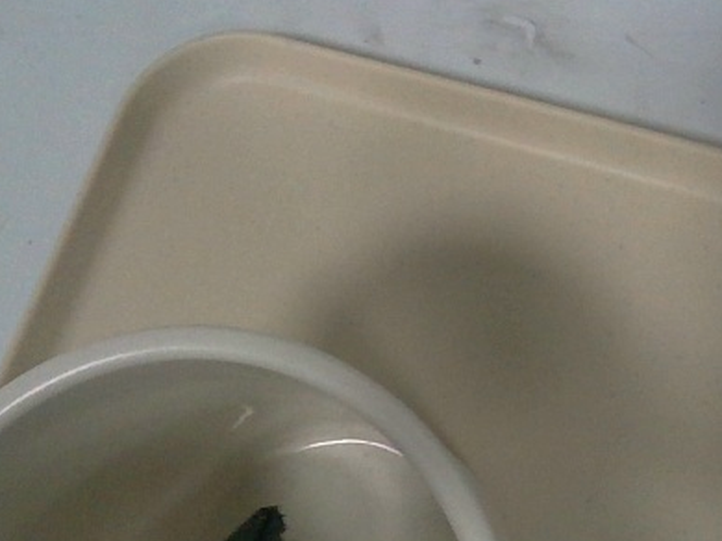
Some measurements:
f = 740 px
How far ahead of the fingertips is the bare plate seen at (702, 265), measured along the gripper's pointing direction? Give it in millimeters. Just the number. 94
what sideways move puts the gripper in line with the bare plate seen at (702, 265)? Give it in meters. right: 0.052
